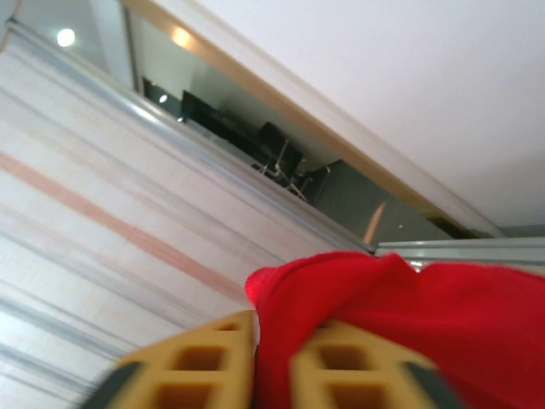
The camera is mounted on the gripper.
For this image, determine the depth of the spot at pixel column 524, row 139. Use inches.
16.5 in
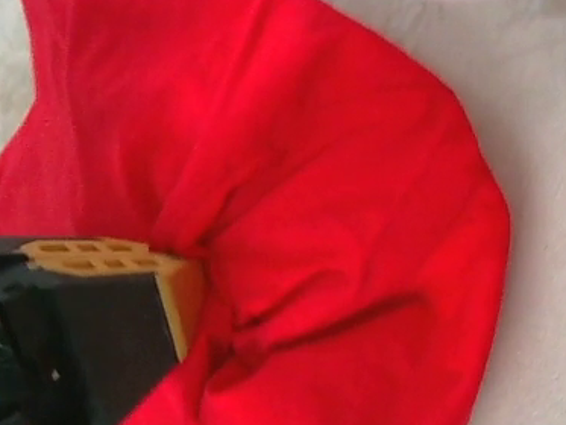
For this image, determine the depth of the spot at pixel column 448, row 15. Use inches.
8.4 in
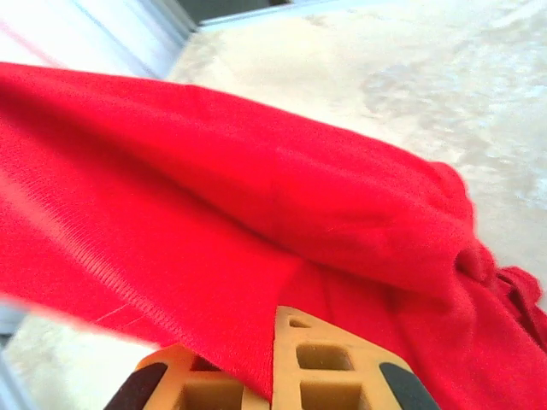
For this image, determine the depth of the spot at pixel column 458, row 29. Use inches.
15.2 in
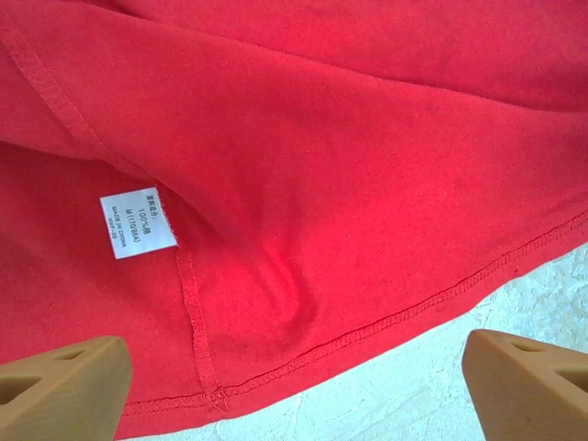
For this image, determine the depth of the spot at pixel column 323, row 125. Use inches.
7.6 in
